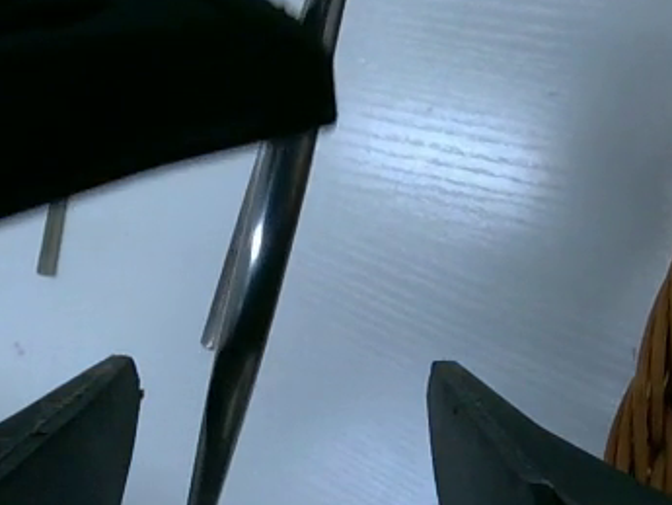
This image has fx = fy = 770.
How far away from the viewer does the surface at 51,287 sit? 38.3 cm
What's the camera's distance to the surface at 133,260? 35.2 cm
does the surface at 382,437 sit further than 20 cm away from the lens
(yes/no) Yes
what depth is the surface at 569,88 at 24.8 cm
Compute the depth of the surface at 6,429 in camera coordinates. 10.2 cm
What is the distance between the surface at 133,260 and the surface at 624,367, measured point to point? 21.8 cm
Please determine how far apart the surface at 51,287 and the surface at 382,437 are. 19.9 cm
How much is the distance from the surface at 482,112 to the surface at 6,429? 20.1 cm
